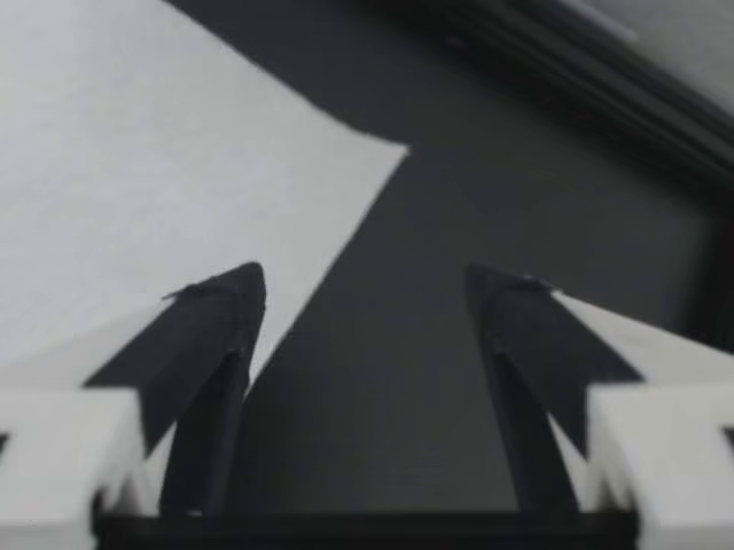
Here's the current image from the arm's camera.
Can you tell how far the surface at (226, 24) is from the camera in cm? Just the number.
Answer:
26.6
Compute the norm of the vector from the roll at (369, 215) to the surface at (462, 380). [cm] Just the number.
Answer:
No roll in view.
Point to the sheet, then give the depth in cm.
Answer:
(138, 173), 24.2 centimetres
